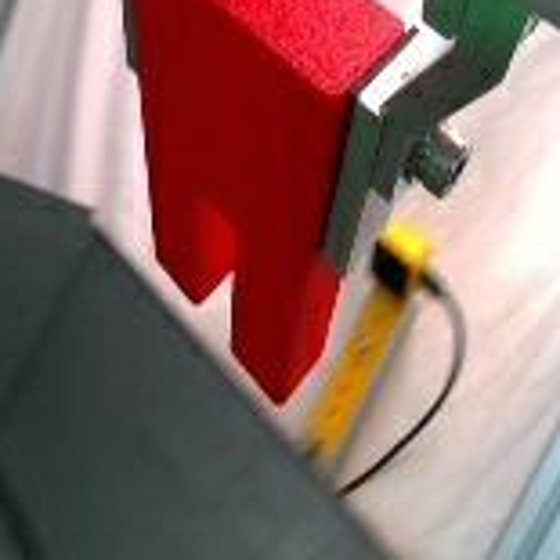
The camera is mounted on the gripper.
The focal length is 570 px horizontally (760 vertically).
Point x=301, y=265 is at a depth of 134 millimeters.
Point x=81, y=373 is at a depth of 534 millimeters.
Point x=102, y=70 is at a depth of 813 millimeters.
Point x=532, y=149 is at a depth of 552 millimeters.
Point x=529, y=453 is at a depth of 517 millimeters.
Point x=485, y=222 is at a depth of 558 millimeters.
